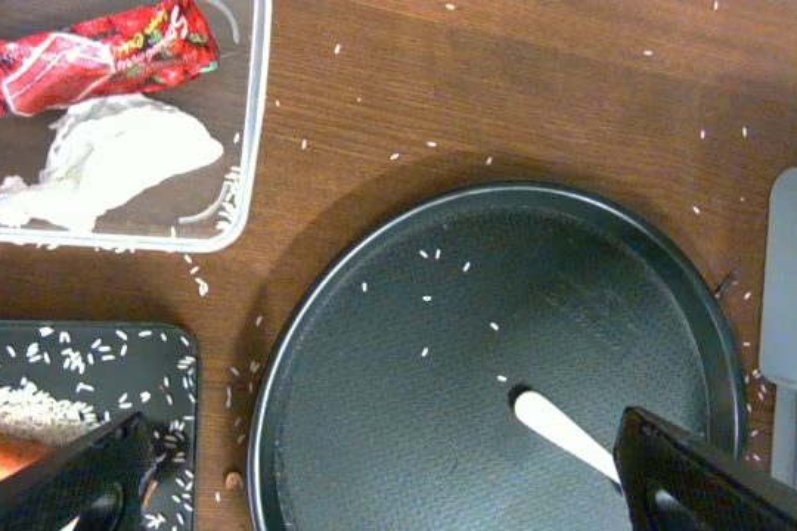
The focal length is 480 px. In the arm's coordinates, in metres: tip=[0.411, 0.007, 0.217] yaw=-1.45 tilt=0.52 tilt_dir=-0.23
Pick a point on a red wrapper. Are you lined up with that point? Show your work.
Red wrapper: at (139, 50)
Spot straight below the gripper: (320, 327)
Gap right in the image ≈ -0.110 m
Gap up in the image ≈ 0.166 m
Image right, in the arm's axes = (cos(yaw), sin(yaw)) = (cos(-1.45), sin(-1.45)) = (0.121, -0.993)
Image up, in the arm's axes = (-sin(yaw), cos(yaw)) = (0.993, 0.121)
Move = gap right × image right + gap up × image up = -0.110 × (0.121, -0.993) + 0.166 × (0.993, 0.121) = (0.152, 0.129) m
Target = tip + move = (0.411, 0.007) + (0.152, 0.129) = (0.563, 0.136) m
Length of the move = √(0.152² + 0.129²) = 0.199 m
Lined up (within 0.02 m)? 0.199 ≥ 0.02, so no
